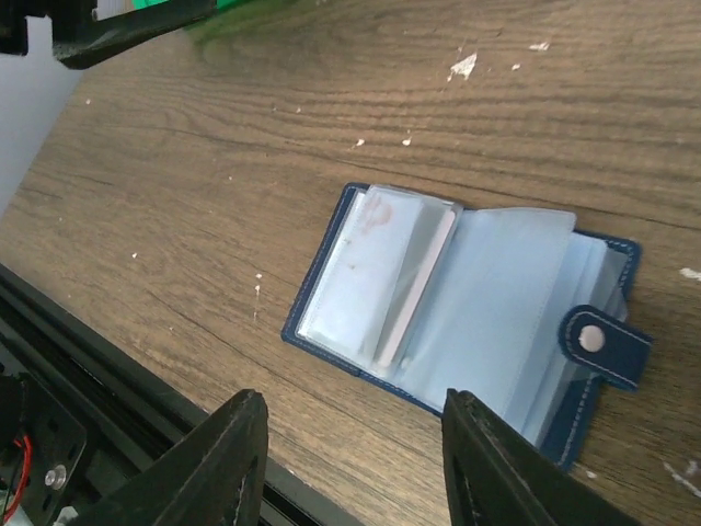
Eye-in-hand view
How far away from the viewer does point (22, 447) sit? That's 31.5 centimetres.
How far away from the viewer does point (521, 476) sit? That's 6.0 centimetres.
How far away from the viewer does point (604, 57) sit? That's 22.1 centimetres.
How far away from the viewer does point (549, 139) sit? That's 22.0 centimetres.
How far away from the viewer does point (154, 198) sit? That's 36.5 centimetres.
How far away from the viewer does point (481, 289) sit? That's 19.2 centimetres.
